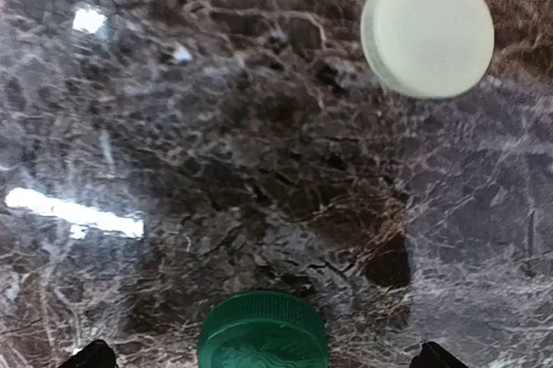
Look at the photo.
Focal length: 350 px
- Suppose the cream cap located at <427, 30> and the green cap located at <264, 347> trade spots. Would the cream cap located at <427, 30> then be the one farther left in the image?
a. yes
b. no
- a
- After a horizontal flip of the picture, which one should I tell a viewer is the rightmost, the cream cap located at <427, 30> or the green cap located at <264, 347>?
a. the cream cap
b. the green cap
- b
